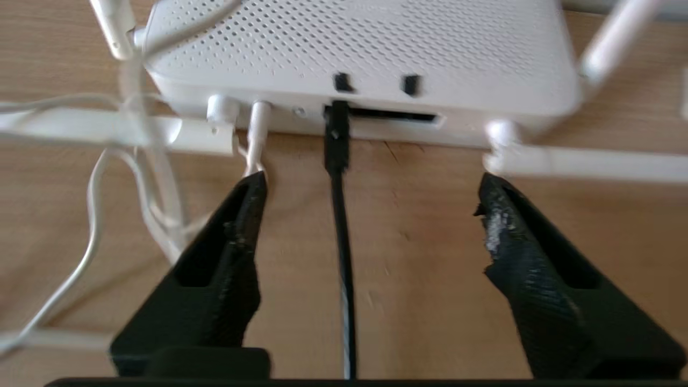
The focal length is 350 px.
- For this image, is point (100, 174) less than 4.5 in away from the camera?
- No
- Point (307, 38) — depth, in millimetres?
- About 167 mm
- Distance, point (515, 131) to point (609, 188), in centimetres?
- About 7.3 cm
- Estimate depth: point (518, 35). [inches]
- About 7.1 in
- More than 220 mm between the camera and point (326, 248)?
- No
